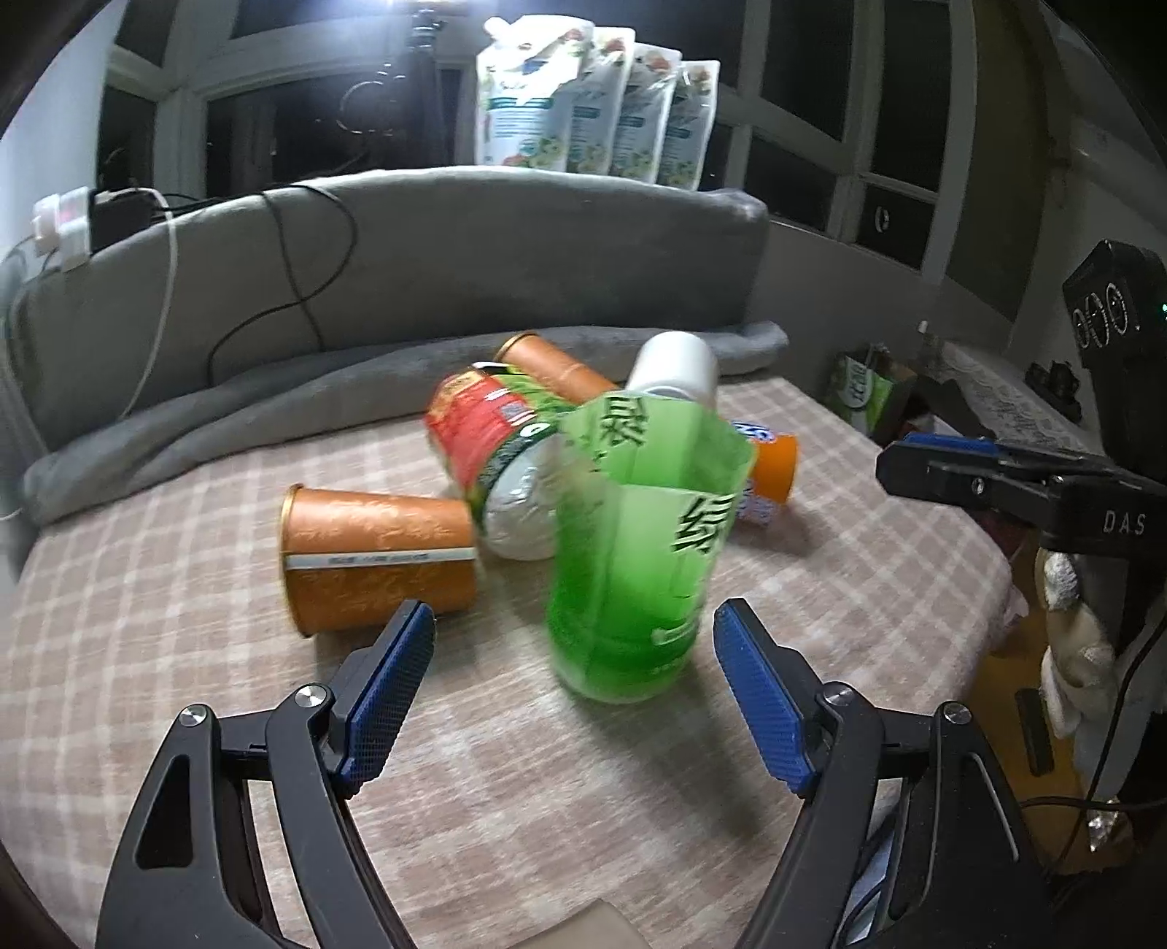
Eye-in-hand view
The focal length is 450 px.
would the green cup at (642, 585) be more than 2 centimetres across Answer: Yes
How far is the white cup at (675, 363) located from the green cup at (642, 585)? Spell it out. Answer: Twenty-two centimetres
